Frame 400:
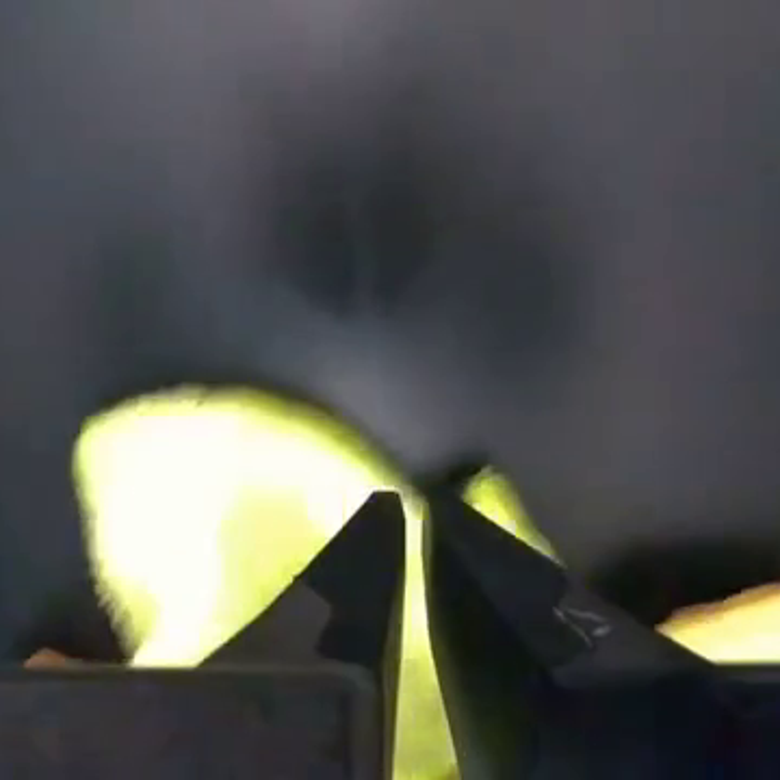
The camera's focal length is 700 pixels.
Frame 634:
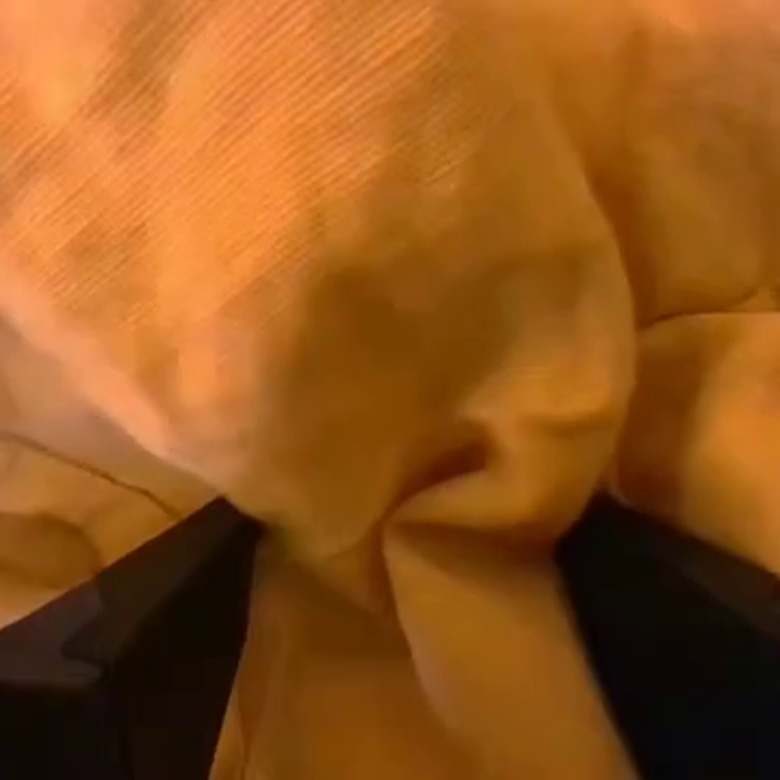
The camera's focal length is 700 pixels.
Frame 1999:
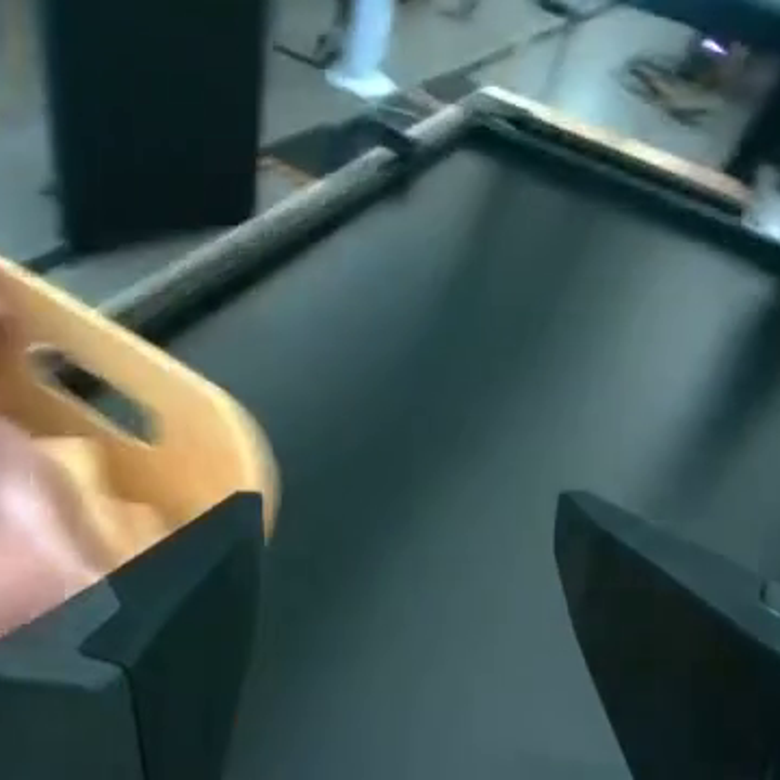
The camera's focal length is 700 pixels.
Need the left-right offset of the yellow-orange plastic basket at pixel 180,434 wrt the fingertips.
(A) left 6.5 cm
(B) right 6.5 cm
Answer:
A
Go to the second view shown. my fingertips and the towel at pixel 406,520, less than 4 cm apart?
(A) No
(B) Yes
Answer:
B
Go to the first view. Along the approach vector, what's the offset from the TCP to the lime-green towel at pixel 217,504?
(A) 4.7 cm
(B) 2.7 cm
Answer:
B
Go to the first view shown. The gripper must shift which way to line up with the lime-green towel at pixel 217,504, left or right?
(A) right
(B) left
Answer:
B
